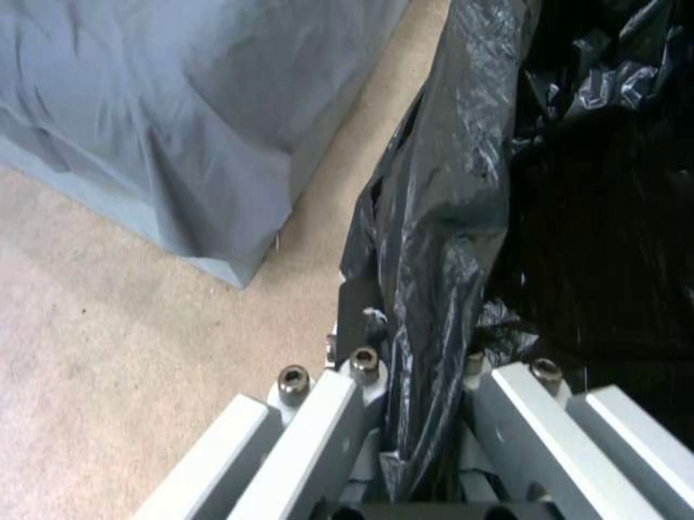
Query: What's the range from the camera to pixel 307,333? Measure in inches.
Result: Its depth is about 20.2 inches.
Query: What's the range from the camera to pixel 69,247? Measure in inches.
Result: Its depth is about 27.9 inches.
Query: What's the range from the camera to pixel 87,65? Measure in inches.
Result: Its depth is about 14.4 inches.
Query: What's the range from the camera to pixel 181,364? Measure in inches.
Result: Its depth is about 20.9 inches.
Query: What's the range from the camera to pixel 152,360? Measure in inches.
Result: Its depth is about 21.5 inches.
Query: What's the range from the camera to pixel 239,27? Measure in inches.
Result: Its depth is about 15.0 inches.
